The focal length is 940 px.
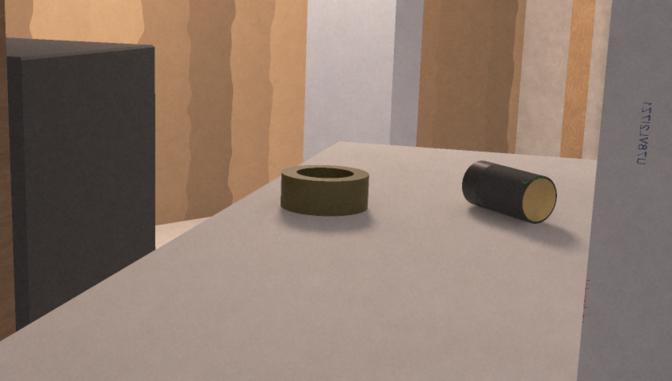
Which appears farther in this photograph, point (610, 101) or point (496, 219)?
point (496, 219)

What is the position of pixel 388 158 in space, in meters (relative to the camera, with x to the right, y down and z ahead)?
(0.039, -0.024, 0.690)

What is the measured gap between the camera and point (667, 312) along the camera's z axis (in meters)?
0.238

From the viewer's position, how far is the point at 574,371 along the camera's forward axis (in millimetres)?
300

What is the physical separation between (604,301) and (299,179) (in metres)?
0.275

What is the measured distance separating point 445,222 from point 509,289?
115 mm

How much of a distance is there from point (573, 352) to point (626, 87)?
117mm

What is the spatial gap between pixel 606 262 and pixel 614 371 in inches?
1.15

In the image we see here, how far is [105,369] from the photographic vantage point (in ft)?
0.944

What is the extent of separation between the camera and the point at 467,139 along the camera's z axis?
452.6 centimetres

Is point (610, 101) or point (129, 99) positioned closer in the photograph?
point (610, 101)

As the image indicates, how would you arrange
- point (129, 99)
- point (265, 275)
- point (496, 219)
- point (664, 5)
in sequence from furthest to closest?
point (129, 99) > point (496, 219) > point (265, 275) > point (664, 5)

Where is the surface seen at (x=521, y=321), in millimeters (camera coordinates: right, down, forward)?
(68, 48, 345)

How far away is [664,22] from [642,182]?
3.9 cm

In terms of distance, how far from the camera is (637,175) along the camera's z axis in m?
0.234

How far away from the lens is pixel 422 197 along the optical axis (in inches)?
21.96

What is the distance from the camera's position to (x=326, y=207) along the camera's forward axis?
0.499 metres

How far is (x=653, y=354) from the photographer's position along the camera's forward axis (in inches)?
9.48

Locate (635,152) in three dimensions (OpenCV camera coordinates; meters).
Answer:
(0.075, -0.010, 0.234)

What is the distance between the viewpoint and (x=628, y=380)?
9.61 inches

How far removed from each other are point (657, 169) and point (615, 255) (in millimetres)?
24

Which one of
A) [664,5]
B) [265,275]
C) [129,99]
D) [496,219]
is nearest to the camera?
[664,5]
